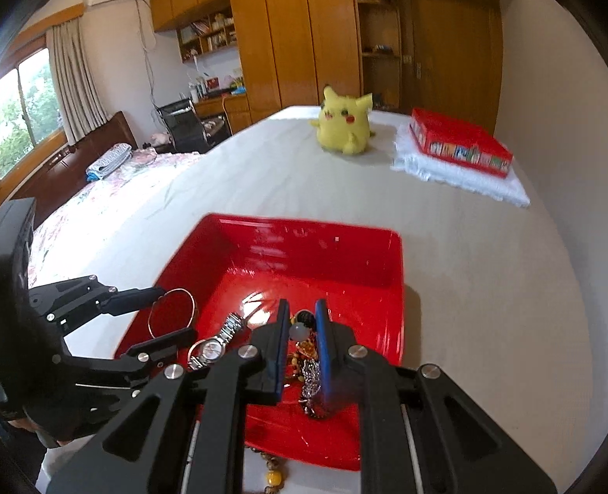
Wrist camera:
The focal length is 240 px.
Input: distance from the spot at (201, 354) to the spot at (198, 183)? (Unit: inches)
Output: Approximately 16.3 in.
Input: Let me know the depth of the spot at (351, 436). (Unit: inches)
Output: Approximately 6.3 in.
Input: Is the spot at (198, 183) nearer to the camera than the spot at (427, 239), or the other way round?
Output: The spot at (427, 239).
Input: Distance of the spot at (201, 354) from the lens? (Unit: inches)
Output: Approximately 8.6 in.
